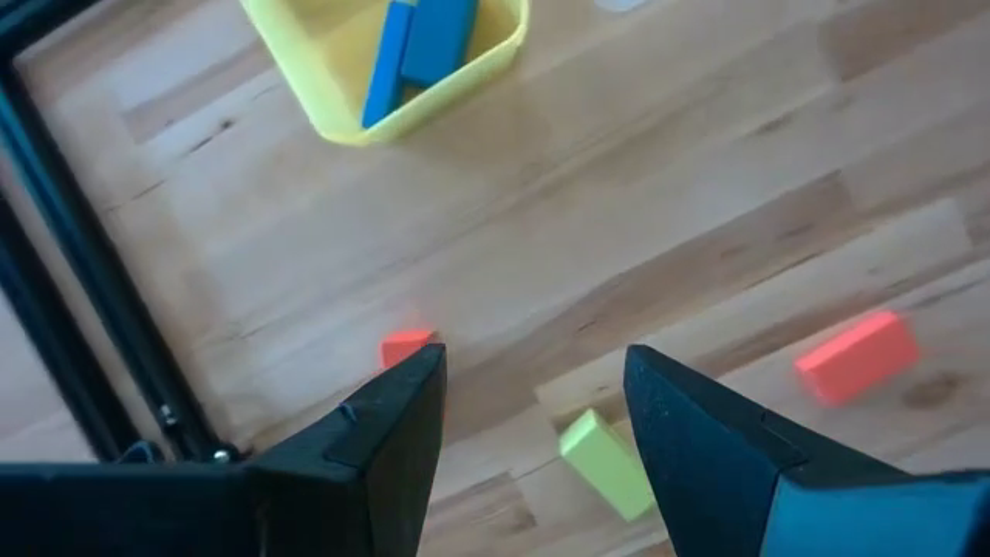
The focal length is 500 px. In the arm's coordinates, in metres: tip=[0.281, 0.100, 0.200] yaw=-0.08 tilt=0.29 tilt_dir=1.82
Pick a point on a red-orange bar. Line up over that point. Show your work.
Red-orange bar: pixel (851, 356)
Spot straight below the gripper: (548, 286)
Offset right in the image ≈ 0.182 m
Offset up in the image ≈ -0.041 m
Image right, in the arm's axes = (cos(yaw), sin(yaw)) = (cos(-0.08), sin(-0.08)) = (0.997, -0.080)
Image up, in the arm's axes = (-sin(yaw), cos(yaw)) = (0.080, 0.997)
Move = offset right · image right + offset up · image up = 0.182 · (0.997, -0.080) + (-0.041) · (0.080, 0.997) = (0.178, -0.055) m
New position = tip + move = (0.281, 0.100) + (0.178, -0.055) = (0.459, 0.045) m
Length of the move = √(0.178² + (-0.055)²) = 0.186 m
Lined up before moving (within 0.02 m)? 0.186 ≥ 0.02, so no
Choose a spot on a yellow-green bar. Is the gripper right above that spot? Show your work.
Yellow-green bar: pixel (608, 461)
Spot straight below the gripper: (548, 286)
Offset right in the image ≈ 0.038 m
Offset up in the image ≈ -0.108 m
Image right, in the arm's axes = (cos(yaw), sin(yaw)) = (cos(-0.08), sin(-0.08)) = (0.997, -0.080)
Image up, in the arm's axes = (-sin(yaw), cos(yaw)) = (0.080, 0.997)
Move = offset right · image right + offset up · image up = 0.038 · (0.997, -0.080) + (-0.108) · (0.080, 0.997) = (0.029, -0.111) m
New position = tip + move = (0.281, 0.100) + (0.029, -0.111) = (0.310, -0.011) m
Length of the move = √(0.029² + (-0.111)²) = 0.115 m
Lined up (within 0.02 m)? 0.115 ≥ 0.02, so no
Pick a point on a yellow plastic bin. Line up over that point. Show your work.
Yellow plastic bin: pixel (344, 118)
Spot straight below the gripper: (548, 286)
Offset right in the image ≈ -0.130 m
Offset up in the image ≈ 0.109 m
Image right, in the arm's axes = (cos(yaw), sin(yaw)) = (cos(-0.08), sin(-0.08)) = (0.997, -0.080)
Image up, in the arm's axes = (-sin(yaw), cos(yaw)) = (0.080, 0.997)
Move = offset right · image right + offset up · image up = -0.130 · (0.997, -0.080) + 0.109 · (0.080, 0.997) = (-0.121, 0.119) m
New position = tip + move = (0.281, 0.100) + (-0.121, 0.119) = (0.160, 0.219) m
Length of the move = √((-0.121)² + 0.119²) = 0.170 m
Lined up before moving (within 0.02 m)? 0.170 ≥ 0.02, so no
